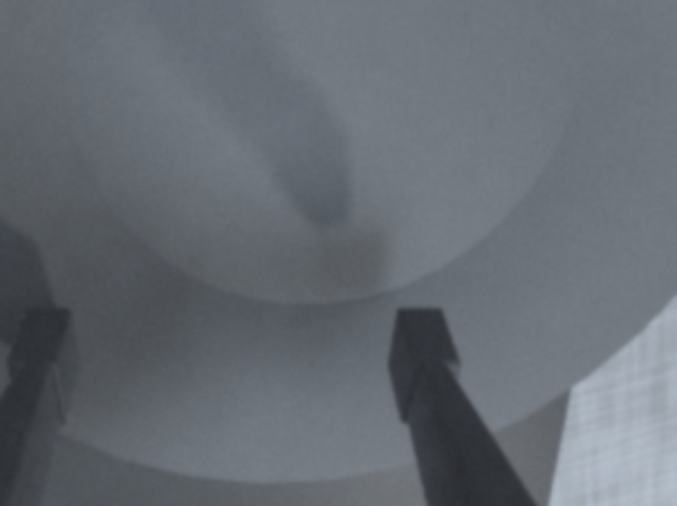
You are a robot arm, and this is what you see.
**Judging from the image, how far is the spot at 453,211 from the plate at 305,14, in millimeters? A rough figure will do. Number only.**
59

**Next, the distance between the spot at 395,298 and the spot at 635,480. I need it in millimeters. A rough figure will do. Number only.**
114

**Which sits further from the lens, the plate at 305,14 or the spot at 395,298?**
spot at 395,298

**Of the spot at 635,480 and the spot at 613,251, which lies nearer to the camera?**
spot at 613,251

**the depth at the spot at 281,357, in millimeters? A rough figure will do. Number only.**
168

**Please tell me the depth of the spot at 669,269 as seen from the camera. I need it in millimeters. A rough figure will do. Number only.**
178

